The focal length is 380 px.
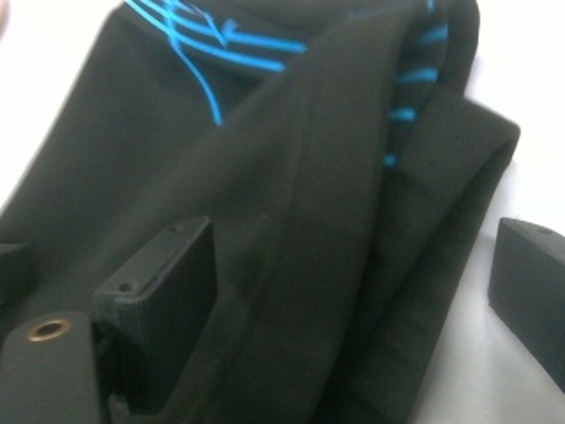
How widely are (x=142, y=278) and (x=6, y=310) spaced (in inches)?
4.46

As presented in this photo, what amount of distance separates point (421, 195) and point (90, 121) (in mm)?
136

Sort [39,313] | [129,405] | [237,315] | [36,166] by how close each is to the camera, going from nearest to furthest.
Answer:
[129,405], [237,315], [39,313], [36,166]

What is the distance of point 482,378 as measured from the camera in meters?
0.10

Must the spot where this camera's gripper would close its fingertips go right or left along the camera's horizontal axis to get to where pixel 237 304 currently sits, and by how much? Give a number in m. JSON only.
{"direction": "left", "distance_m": 0.030}

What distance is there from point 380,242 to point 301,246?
1.9 cm

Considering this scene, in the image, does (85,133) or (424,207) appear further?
(85,133)

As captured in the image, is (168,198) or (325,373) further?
(168,198)

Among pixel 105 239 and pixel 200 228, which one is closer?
pixel 200 228

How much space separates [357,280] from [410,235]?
0.68 inches

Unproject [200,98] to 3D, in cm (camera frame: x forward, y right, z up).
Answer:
(13.7, -2.8, 4.0)

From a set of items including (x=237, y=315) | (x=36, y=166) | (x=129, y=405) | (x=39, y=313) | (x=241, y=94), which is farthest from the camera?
(x=36, y=166)

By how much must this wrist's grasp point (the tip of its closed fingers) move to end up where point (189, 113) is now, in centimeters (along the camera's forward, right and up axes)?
(3.0, -5.2, 4.4)

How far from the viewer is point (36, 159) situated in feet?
0.56

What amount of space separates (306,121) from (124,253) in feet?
0.27

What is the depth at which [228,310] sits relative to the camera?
0.319 feet

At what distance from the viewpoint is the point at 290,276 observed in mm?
91

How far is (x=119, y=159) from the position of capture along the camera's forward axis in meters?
0.16

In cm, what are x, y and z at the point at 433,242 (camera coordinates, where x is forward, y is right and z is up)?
(9.8, 4.0, -0.8)

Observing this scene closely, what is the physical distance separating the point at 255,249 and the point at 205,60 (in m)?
0.07

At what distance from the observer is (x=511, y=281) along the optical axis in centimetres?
7.8

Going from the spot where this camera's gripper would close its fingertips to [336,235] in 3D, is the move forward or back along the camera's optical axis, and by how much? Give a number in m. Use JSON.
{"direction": "back", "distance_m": 0.021}

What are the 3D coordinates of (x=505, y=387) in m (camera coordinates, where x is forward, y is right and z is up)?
(0.094, 0.058, -0.046)

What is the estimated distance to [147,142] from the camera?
154mm

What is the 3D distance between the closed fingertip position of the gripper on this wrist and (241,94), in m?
0.06

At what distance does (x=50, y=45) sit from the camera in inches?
9.75

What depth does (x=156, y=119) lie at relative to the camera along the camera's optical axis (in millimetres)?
154
